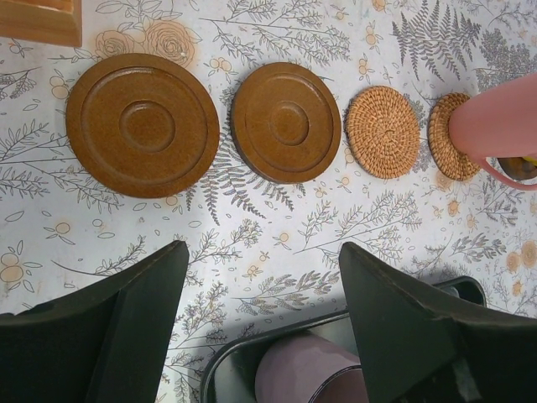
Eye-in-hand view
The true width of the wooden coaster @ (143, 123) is 10.7 centimetres.
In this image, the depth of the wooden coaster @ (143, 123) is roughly 24.6 centimetres.
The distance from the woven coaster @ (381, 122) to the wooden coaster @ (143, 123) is 23.6 centimetres.
